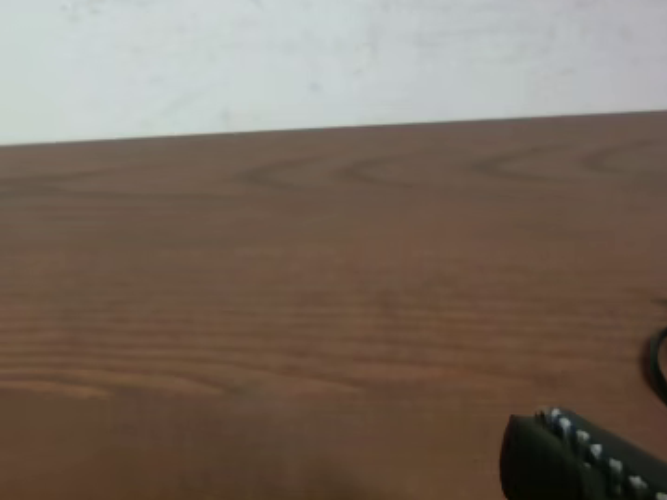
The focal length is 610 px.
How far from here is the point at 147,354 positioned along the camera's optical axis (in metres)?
0.338

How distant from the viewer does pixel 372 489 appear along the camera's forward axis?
0.274 metres

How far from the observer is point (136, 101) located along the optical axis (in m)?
0.576

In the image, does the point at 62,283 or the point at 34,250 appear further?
the point at 34,250

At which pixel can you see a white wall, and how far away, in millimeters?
[235,6], 537 millimeters

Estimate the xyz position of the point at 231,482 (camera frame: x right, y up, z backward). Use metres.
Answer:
(-0.047, -0.105, -0.273)

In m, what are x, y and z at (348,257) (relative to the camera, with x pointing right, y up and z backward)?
(0.009, -0.005, -0.422)

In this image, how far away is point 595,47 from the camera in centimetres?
59.6

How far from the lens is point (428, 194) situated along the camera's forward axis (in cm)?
49.5

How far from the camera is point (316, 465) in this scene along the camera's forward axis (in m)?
0.283

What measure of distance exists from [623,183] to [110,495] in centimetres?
43.9

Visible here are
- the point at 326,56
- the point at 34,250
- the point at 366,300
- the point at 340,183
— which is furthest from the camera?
the point at 326,56

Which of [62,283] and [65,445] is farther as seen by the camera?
[62,283]

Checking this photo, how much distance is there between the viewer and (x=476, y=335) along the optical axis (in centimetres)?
35.9

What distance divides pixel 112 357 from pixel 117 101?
332mm

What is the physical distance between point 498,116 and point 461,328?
327 millimetres

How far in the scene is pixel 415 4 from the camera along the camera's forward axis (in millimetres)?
555

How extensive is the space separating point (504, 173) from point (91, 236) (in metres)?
0.337
